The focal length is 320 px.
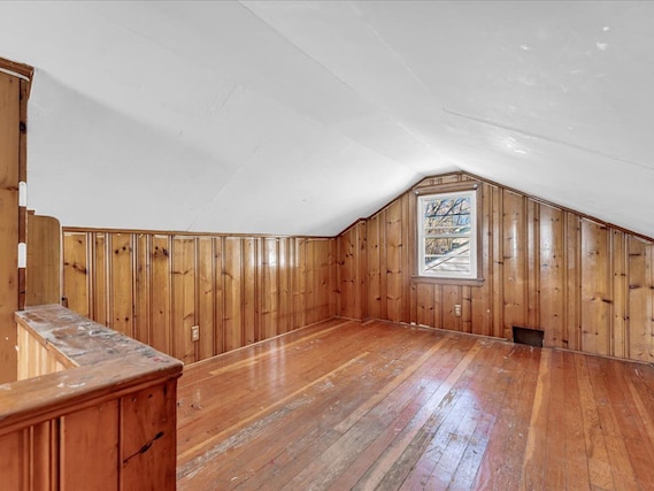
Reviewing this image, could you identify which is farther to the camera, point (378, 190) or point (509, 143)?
point (378, 190)

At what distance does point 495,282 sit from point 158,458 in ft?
13.0

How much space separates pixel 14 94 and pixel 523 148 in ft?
8.37

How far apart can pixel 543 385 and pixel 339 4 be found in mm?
3050

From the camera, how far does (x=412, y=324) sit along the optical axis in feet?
14.6

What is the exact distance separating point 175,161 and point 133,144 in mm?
272

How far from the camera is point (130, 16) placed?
124cm

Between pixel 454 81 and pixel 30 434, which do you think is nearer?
pixel 30 434

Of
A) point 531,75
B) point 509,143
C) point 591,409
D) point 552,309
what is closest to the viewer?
point 531,75

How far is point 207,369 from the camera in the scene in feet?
9.82

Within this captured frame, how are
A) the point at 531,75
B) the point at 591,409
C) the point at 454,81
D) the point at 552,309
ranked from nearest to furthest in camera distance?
the point at 531,75 → the point at 454,81 → the point at 591,409 → the point at 552,309

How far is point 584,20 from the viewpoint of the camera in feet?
2.01

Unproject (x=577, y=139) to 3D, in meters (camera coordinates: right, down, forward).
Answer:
(0.98, -0.42, 1.25)

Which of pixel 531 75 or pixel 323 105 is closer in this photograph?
pixel 531 75

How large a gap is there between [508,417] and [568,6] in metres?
2.36

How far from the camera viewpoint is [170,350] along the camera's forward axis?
2981 mm

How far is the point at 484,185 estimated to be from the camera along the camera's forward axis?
12.8 ft

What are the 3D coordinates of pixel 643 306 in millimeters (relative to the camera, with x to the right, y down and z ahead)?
(3073, 592, 3092)

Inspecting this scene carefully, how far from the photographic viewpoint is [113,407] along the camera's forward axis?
672 mm

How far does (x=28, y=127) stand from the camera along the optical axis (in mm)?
1643

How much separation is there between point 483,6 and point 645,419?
2822mm

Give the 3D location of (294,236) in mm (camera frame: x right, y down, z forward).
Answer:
(-426, -122, 4282)

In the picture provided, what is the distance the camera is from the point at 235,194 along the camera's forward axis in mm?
2756
